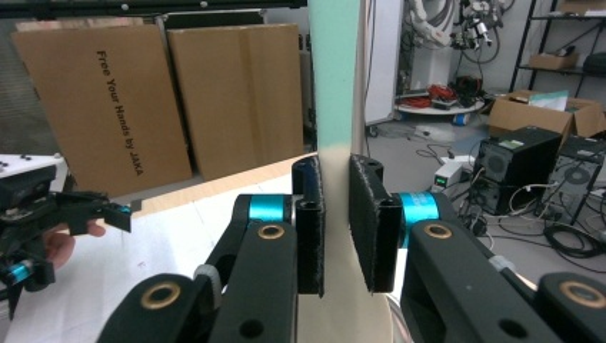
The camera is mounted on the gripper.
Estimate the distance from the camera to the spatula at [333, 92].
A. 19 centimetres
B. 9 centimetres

B

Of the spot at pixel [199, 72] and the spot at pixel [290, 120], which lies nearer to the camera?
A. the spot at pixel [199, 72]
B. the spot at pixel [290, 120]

A

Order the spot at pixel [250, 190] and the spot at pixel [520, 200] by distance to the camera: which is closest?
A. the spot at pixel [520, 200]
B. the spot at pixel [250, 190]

B

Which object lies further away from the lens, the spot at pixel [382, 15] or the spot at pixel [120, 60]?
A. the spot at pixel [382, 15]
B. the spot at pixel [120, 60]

A

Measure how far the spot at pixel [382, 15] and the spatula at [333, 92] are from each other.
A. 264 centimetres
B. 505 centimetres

A

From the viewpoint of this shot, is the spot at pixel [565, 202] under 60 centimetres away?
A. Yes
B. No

B

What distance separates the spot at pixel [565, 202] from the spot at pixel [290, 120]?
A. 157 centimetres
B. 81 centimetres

A

